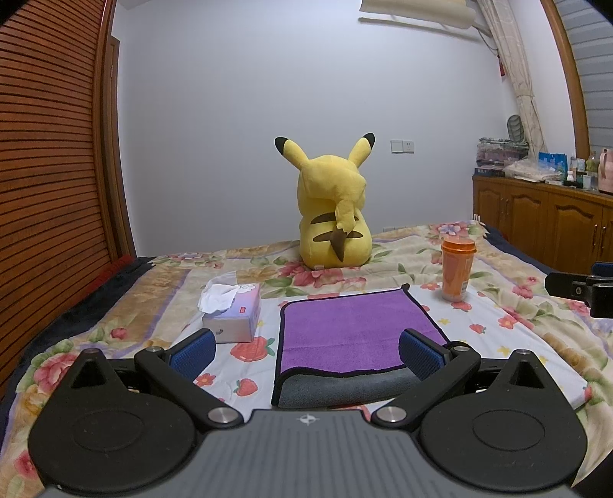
**In this picture, how far from the camera is the point at 358,218?
Options: 1.64 m | 0.90 m**
0.90 m

**What depth does the camera see the point at 230,108 at?
Options: 1.59 m | 0.79 m**
1.59 m

**please estimate depth for the point at 320,290
Options: 0.34 m | 0.75 m | 1.63 m**
0.75 m

**Does the point at 186,153 fall at a range of less than 2.7 m from the camera?
Options: No | Yes**
Yes

**the depth at the point at 296,420?
Options: 0.02 m | 0.03 m | 0.01 m | 0.06 m**
0.06 m

